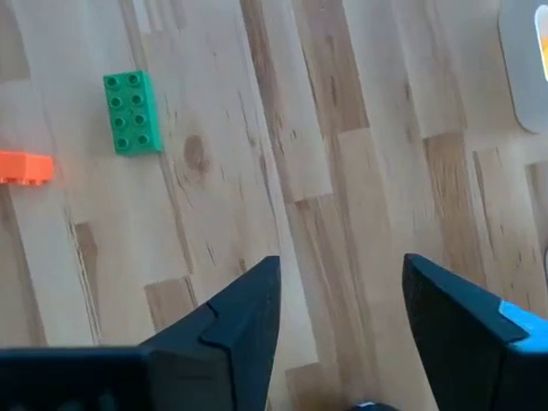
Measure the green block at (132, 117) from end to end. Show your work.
Physical size: about 6.5 cm
Edge pixels: (125, 72), (139, 154)
Size in the image = sqrt((139 - 125)^2 + (154 - 72)^2) = 83 px
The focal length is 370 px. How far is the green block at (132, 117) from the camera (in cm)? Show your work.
Distance from the camera = focal length * physical size / size in the image = 370 * 6.5 / 83 = 29.0 cm
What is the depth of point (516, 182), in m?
0.342
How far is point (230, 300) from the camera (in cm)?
7.6
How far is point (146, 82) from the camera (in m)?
0.298
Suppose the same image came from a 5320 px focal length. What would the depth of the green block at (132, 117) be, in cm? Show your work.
Distance from the camera = focal length * physical size / size in the image = 5320 * 6.5 / 83 = 416.6 cm
